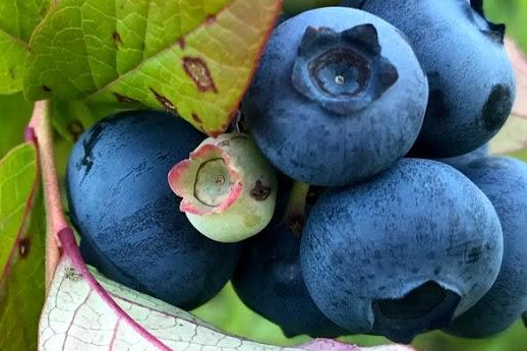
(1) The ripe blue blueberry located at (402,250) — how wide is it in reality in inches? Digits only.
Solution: 0.6
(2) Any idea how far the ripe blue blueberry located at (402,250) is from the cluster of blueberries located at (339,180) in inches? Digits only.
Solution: 0.3
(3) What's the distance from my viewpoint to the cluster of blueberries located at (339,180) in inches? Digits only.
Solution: 4.3
